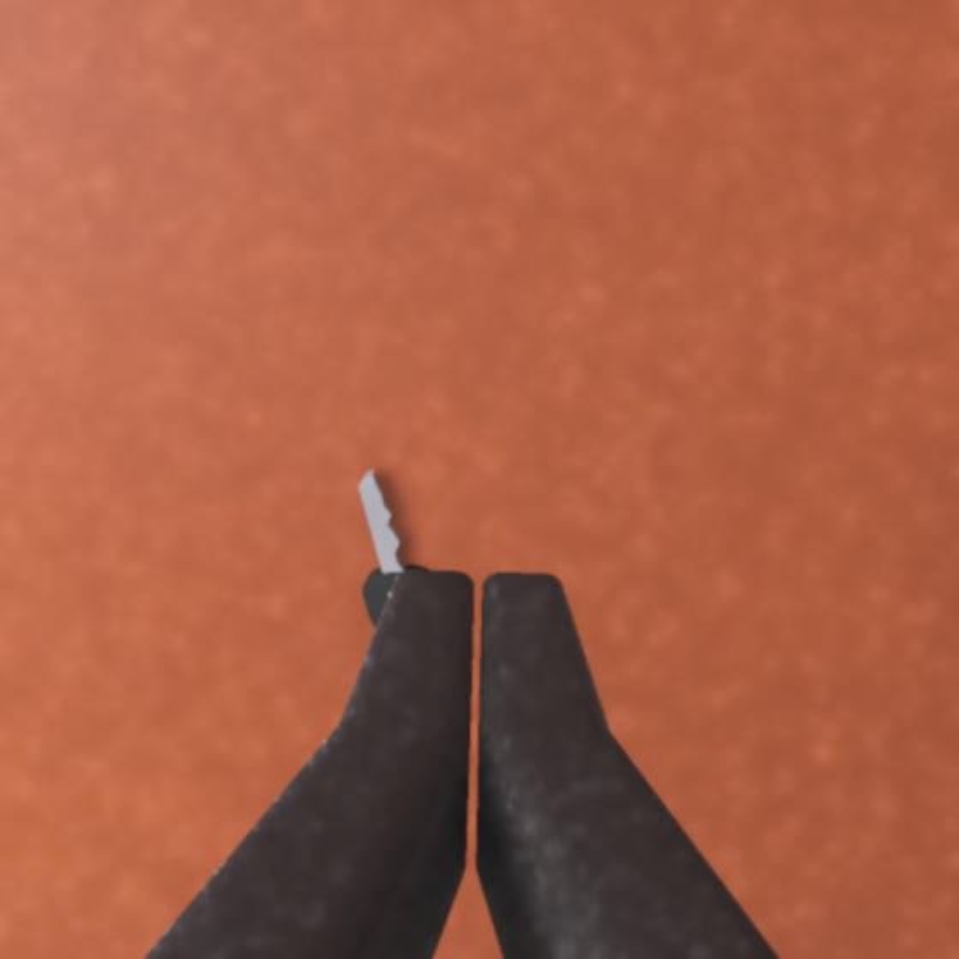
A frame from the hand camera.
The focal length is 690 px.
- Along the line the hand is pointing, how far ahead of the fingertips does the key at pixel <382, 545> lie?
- About 0.085 metres, forward only.
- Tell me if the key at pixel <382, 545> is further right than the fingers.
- Nope.
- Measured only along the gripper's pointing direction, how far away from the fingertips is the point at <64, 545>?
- The point at <64, 545> is 0.099 metres ahead.
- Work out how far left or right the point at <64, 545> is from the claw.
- About 0.117 metres to the left.
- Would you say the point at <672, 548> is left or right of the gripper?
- Pretty sure it's right.
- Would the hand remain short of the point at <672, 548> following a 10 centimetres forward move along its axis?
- Nope.
